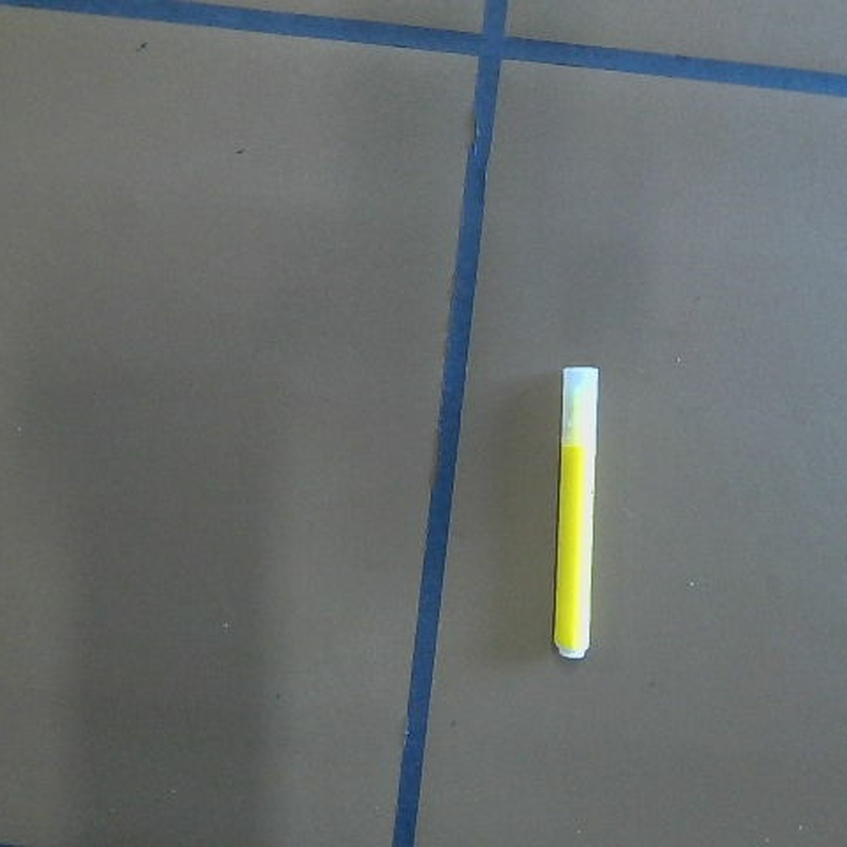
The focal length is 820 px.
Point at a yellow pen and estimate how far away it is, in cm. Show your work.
Pixel: (583, 380)
Opposite edges: (571, 657), (580, 368)
Size in the image = √((580 − 571)² + (657 − 368)²) = 289 px
Actual size ≈ 13.2 cm
Depth = focal length × actual size ÷ size in the image = 820 × 13.2 ÷ 289 = 37.5 cm
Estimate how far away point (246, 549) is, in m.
0.378
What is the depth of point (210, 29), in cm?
37.2
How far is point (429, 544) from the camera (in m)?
0.379
